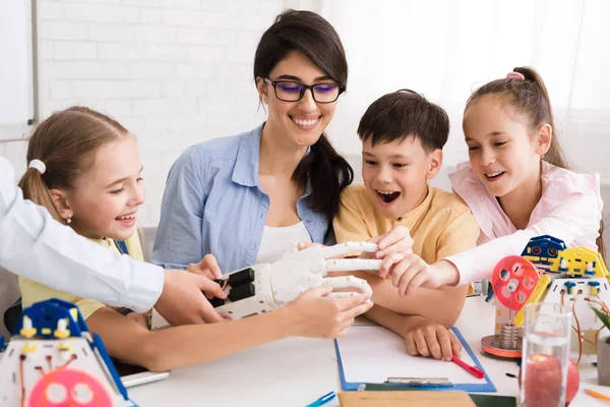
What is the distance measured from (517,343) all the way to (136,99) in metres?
2.59

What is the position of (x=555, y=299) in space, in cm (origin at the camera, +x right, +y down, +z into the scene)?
(45, 17, 130)

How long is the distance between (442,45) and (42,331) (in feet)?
9.22

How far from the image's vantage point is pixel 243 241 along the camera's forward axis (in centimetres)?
182

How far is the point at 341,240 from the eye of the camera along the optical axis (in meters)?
1.71

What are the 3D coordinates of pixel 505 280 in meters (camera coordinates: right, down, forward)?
(0.37, 0.14, 1.34)

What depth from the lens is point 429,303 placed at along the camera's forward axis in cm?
152

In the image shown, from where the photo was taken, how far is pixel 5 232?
103 centimetres

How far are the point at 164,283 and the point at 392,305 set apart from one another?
523 mm

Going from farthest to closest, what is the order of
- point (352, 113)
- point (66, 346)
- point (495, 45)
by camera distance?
point (352, 113), point (495, 45), point (66, 346)

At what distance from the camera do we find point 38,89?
3098mm

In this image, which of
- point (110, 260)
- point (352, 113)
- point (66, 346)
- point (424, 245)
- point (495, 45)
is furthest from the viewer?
point (352, 113)

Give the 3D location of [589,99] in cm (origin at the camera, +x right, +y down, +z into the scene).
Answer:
(113, -42, 287)

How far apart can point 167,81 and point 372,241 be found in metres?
2.42

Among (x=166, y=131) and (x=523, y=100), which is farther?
(x=166, y=131)

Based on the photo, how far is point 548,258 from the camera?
1367 millimetres

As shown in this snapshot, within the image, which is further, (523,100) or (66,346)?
(523,100)

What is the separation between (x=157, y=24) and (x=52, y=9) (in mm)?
522

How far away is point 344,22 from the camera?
3750 millimetres

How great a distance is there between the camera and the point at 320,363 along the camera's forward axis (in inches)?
51.9

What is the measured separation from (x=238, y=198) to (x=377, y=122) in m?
0.41

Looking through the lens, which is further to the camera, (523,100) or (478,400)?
(523,100)

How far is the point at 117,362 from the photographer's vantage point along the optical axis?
4.29ft
